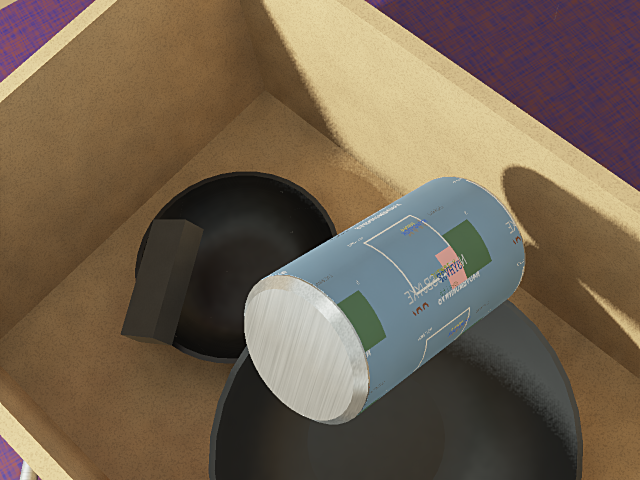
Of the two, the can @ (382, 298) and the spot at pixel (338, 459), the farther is the spot at pixel (338, 459).
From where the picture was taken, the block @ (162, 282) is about 58.6 centimetres away.
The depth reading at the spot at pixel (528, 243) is 56.1 centimetres.
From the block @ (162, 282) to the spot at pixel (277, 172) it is 12.2 centimetres.
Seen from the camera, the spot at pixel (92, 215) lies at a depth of 63.3 centimetres.
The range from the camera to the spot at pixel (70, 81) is 54.0 centimetres.
